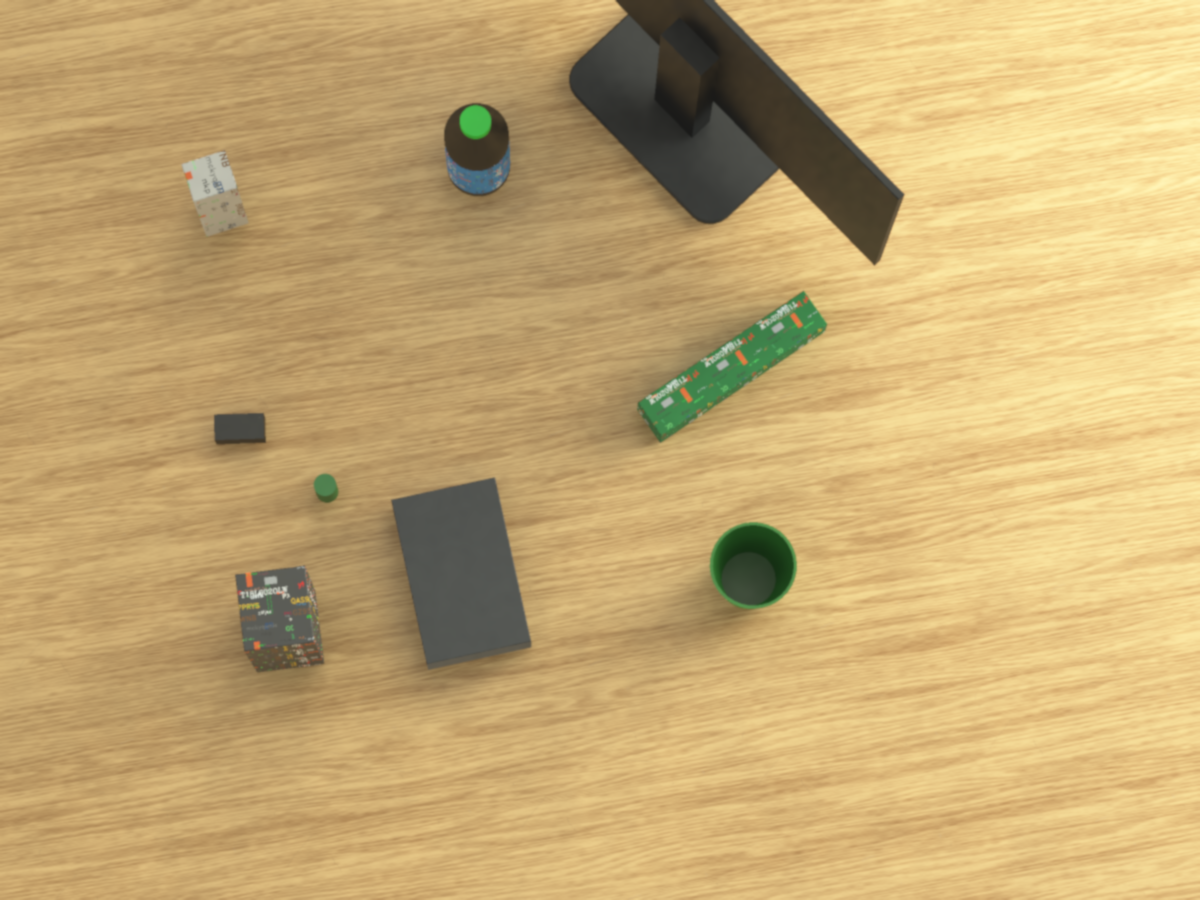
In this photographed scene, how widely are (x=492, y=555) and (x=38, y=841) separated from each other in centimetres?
52.7

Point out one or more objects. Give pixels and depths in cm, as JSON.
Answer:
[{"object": "cup", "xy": [753, 565], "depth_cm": 455.7}]

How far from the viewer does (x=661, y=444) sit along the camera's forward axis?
15.023ft

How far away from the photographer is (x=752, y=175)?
461.1 cm

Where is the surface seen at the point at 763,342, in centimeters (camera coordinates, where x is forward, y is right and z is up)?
(454.9, 16.2, 10.6)

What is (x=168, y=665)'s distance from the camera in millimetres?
4540

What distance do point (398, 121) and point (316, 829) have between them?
2.351 feet

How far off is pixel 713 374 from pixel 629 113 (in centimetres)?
28.7

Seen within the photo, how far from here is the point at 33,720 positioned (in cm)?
453.0

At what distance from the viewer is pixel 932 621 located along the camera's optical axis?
4.55 m

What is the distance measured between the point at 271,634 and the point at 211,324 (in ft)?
1.29

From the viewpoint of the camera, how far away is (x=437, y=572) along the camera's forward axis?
4502mm

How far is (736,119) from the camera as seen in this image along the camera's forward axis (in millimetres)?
4514

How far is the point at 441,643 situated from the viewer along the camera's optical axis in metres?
4.49

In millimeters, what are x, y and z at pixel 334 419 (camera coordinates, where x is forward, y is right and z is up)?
(4579, -265, 30)
